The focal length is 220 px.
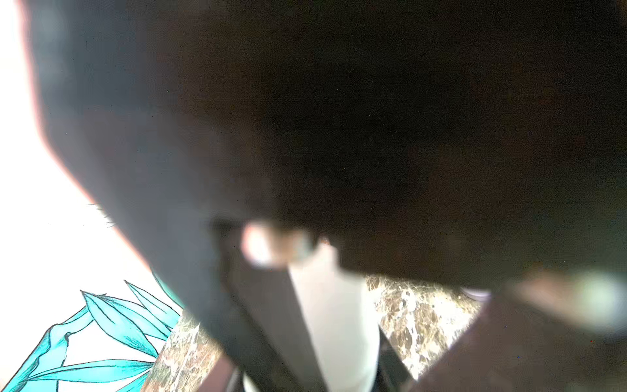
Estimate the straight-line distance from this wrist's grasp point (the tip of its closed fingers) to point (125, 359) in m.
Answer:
0.600

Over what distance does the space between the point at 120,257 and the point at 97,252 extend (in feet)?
0.123

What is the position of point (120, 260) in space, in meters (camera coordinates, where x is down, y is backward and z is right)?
(0.138, -0.455, -0.385)

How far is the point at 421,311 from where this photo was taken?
9.59 inches

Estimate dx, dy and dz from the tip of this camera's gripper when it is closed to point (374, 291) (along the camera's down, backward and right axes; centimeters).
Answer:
(7.3, -19.0, 8.7)

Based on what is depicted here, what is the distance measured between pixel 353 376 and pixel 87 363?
2.044 ft

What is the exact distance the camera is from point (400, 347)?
23.9cm

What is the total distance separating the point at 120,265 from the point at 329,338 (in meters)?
0.562

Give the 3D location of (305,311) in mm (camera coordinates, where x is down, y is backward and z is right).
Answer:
(36, -70, 0)

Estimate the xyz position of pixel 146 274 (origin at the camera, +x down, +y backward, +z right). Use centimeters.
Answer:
(17.7, -48.7, -35.6)

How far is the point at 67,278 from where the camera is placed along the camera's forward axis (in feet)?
1.319

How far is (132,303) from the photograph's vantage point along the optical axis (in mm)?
469

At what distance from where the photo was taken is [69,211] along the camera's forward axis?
40.3 cm

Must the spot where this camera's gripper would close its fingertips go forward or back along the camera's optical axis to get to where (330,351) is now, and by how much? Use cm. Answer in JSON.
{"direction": "back", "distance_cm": 2.8}

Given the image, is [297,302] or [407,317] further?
[407,317]

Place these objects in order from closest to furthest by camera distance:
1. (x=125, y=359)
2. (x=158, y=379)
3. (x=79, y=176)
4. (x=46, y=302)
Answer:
(x=79, y=176) → (x=46, y=302) → (x=158, y=379) → (x=125, y=359)

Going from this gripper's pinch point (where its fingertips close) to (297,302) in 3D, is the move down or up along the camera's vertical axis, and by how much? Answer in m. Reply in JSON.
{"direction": "up", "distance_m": 0.021}

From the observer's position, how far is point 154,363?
0.467 metres

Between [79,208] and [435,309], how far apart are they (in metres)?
0.598

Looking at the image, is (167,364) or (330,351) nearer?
(330,351)

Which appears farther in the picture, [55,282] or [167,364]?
[167,364]

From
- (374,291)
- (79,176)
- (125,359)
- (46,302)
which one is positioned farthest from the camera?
(125,359)

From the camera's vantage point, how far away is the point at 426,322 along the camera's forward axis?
0.236m

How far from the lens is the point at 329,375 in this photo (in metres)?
0.060

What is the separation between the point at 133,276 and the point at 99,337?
114 mm

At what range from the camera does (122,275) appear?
1.501 ft

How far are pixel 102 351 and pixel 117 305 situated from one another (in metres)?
0.080
